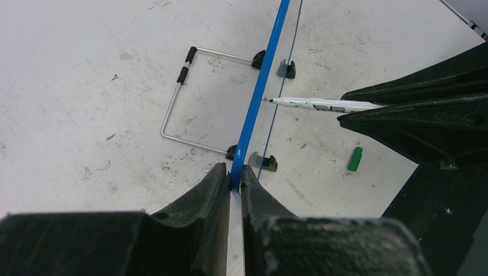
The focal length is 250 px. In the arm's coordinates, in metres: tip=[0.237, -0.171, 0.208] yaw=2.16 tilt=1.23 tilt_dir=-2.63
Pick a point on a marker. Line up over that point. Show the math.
Marker: at (316, 103)
Going straight down, the gripper lands at: (234, 169)
Gap right in the picture ≈ 0.066 m
Gap up in the picture ≈ 0.059 m
Picture right, in the arm's axes = (cos(yaw), sin(yaw)) = (cos(2.16), sin(2.16)) = (-0.556, 0.831)
Picture up, in the arm's axes = (-sin(yaw), cos(yaw)) = (-0.831, -0.556)
Move = gap right × picture right + gap up × picture up = 0.066 × (-0.556, 0.831) + 0.059 × (-0.831, -0.556) = (-0.086, 0.022) m
Target = tip + move = (0.237, -0.171) + (-0.086, 0.022) = (0.151, -0.149) m
Length of the move = √((-0.086)² + 0.022²) = 0.089 m
Lined up before moving (within 0.02 m)? 0.089 ≥ 0.02, so no
